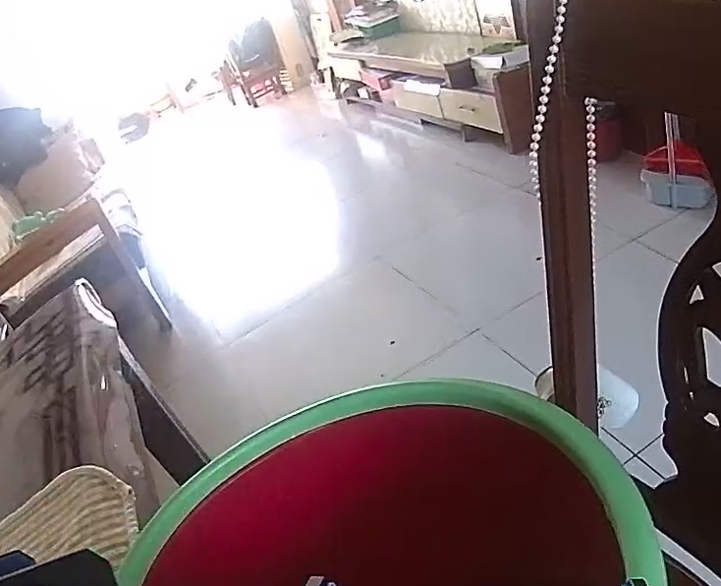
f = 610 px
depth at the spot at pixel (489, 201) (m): 2.17
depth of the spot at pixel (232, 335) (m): 2.00
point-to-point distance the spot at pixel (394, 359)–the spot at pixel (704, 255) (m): 1.26
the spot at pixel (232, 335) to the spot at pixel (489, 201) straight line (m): 1.02
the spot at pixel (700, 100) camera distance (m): 0.32
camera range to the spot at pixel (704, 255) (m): 0.37
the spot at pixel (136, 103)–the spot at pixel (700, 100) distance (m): 5.19
